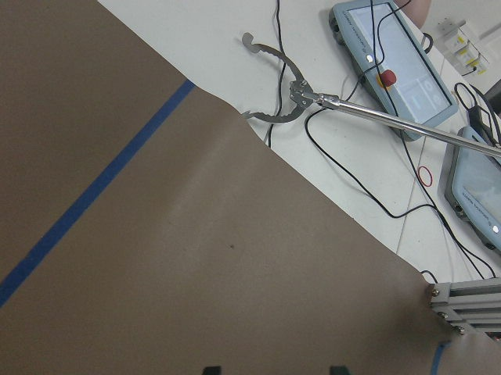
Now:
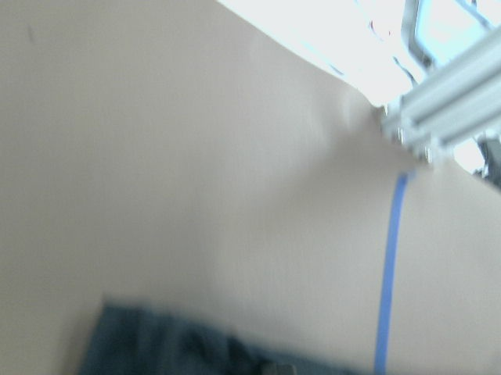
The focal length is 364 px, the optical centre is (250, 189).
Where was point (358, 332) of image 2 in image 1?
out of view
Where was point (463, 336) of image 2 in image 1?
out of view
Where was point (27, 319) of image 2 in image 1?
out of view
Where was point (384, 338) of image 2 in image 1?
out of view
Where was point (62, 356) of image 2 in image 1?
out of view
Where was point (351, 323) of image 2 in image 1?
out of view
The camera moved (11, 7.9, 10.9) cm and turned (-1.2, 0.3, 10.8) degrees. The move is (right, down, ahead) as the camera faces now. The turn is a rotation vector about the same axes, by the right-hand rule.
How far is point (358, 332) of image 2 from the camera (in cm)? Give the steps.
In image 1: out of view, so can't triangulate
Depth ≈ 26.0 cm
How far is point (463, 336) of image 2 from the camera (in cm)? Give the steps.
In image 1: out of view, so can't triangulate
Depth ≈ 30.5 cm
